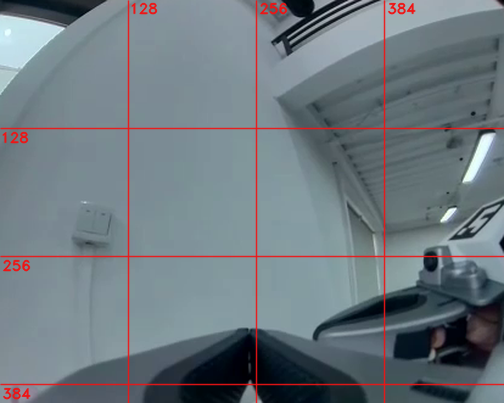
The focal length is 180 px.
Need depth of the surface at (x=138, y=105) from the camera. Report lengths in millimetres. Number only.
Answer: 525
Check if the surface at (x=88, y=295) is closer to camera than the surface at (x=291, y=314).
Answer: Yes
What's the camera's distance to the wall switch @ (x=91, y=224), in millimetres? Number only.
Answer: 324
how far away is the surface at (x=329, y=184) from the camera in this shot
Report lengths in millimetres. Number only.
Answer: 1726
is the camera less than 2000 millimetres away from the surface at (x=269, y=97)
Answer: Yes
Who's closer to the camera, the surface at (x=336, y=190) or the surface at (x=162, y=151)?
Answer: surface at (x=162, y=151)
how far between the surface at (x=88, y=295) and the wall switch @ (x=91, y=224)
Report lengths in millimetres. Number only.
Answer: 158
